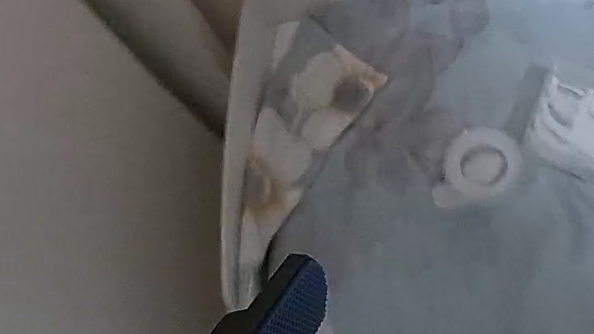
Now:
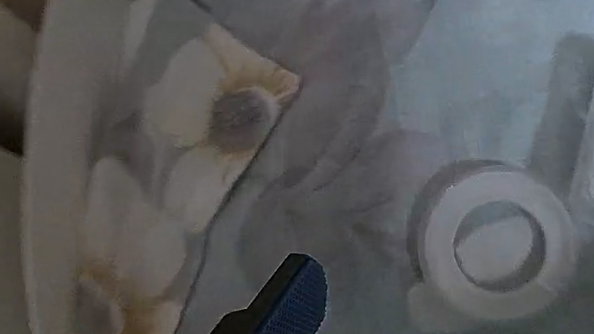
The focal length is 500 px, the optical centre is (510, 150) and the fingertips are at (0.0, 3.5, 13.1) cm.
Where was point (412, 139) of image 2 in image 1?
[444, 112]
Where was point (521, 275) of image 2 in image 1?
[494, 181]
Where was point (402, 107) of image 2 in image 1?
[441, 96]
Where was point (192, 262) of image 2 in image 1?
[316, 165]
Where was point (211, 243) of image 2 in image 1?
[329, 156]
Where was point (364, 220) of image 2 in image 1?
[415, 150]
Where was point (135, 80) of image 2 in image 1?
[284, 69]
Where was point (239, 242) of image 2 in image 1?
[346, 156]
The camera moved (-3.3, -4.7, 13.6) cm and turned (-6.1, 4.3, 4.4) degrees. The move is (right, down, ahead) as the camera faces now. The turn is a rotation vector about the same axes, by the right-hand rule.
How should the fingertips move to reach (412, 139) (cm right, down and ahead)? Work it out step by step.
Match in image 1: (444, 112)
Lens distortion: small
With the camera's turn undone = (444, 112) rotated by (6.1, -4.3, -4.4) degrees = (399, 64)
Shift in y = 64 - 139 = -75 px
Pixels from centre = 64 - 150 = -86 px
Depth = (focal length * move down - pixels from centre * move ahead) / shift = (500 * (-4.7) - (-86) * 13.6) / (-75) = (-2350 - (-1169.6)) / (-75) = -1180.4 / (-75) = 15.7 cm
Right of the camera = (x - centre x) * depth / focal length = (412 - 510) * 15.7 / 500 = -3.1 cm
Down from the camera = (y - centre y) * depth / focal length = (139 - 150) * 15.7 / 500 = -0.3 cm
Offset = (right, down, depth) - fingertips = (-3.1, -0.3, 15.7) - (0.0, 3.5, 13.1) = (-3.1, -3.8, 2.6) cm
Would the fingertips close on that exact spot? no
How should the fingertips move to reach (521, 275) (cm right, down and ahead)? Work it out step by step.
Match in image 1: (494, 181)
Lens distortion: small
With the camera's turn undone = (494, 181) rotated by (6.1, -4.3, -4.4) degrees = (457, 130)
Shift in y = 130 - 275 = -145 px
Pixels from centre = 130 - 150 = -20 px
Depth = (focal length * move down - pixels from centre * move ahead) / shift = (500 * (-4.7) - (-20) * 13.6) / (-145) = (-2350 - (-272)) / (-145) = -2078 / (-145) = 14.3 cm
Right of the camera = (x - centre x) * depth / focal length = (521 - 510) * 14.3 / 500 = 0.3 cm
Down from the camera = (y - centre y) * depth / focal length = (275 - 150) * 14.3 / 500 = 3.6 cm
Offset = (right, down, depth) - fingertips = (0.3, 3.6, 14.3) - (0.0, 3.5, 13.1) = (0.3, 0.1, 1.2) cm
Would the fingertips close on that exact spot? maybe
